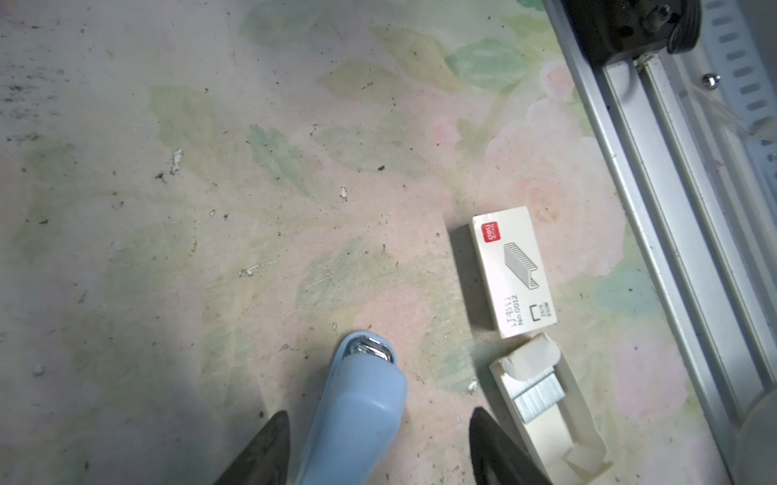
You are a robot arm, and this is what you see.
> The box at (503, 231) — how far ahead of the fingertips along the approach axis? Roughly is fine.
0.06 m ahead.
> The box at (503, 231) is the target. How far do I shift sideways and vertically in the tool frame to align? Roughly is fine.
Shift 0.06 m right and 0.04 m up.
